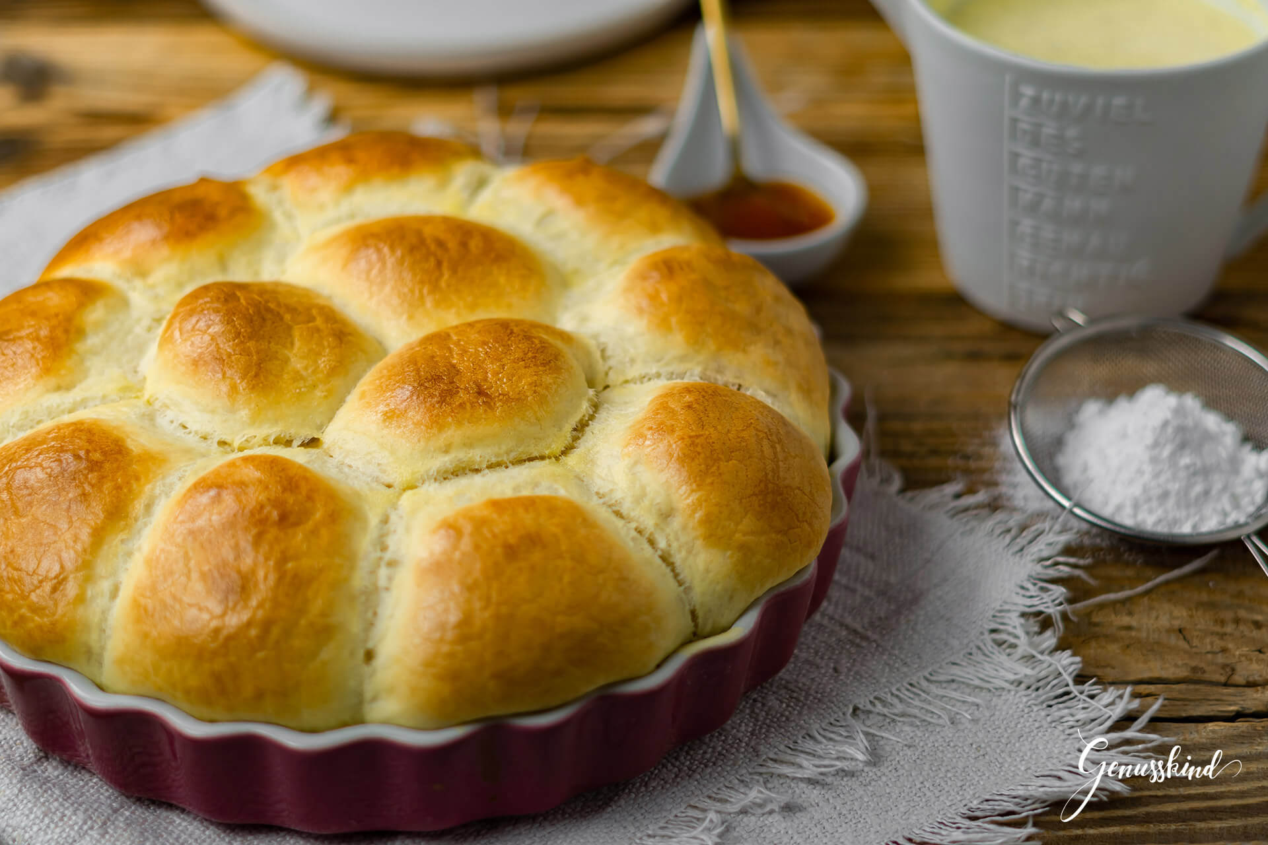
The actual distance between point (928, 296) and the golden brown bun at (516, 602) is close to 11.7 in.
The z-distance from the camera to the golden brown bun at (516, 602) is 19.1 in.
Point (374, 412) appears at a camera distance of 20.3 in.
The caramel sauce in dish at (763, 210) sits 28.6 in from the camera.
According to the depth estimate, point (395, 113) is 32.8 in from the camera.
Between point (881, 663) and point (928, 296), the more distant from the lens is point (928, 296).
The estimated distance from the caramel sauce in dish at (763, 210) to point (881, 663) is 8.9 in.
